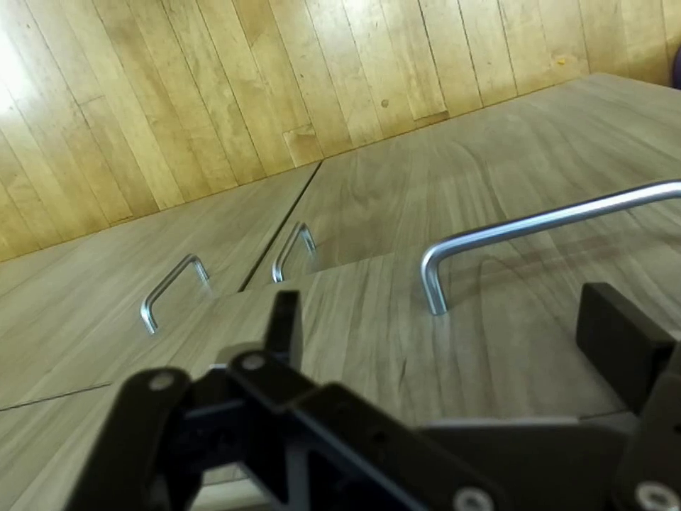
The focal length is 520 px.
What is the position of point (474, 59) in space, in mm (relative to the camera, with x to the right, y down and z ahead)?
(222, -324, 861)

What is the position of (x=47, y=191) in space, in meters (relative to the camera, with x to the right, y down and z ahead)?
(-0.593, -0.128, 1.056)

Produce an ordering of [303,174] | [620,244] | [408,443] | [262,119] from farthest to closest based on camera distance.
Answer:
[262,119] > [303,174] > [620,244] > [408,443]

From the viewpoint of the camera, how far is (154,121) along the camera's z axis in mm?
971

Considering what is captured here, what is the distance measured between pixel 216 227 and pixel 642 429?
24.95 inches

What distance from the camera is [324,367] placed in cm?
26.6

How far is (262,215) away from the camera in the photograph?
0.65 metres

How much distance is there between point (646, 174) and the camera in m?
0.40

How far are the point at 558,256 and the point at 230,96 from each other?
0.77 metres

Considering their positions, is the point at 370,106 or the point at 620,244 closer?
the point at 620,244

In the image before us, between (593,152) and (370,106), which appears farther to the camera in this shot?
(370,106)

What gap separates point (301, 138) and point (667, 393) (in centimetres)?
89.4

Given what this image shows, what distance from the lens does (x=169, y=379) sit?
0.357 feet

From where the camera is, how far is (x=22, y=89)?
985 mm

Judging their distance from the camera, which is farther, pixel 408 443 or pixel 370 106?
pixel 370 106

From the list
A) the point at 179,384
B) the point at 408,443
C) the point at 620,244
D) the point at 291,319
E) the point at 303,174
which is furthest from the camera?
the point at 303,174

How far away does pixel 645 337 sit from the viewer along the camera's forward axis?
12.7 cm

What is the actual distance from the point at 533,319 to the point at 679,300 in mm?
61

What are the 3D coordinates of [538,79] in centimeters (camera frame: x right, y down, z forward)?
(32.9, -29.1, 86.2)

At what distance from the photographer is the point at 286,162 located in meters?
0.97

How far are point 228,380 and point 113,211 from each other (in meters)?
1.04

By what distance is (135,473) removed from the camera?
84mm

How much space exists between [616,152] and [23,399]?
518 millimetres
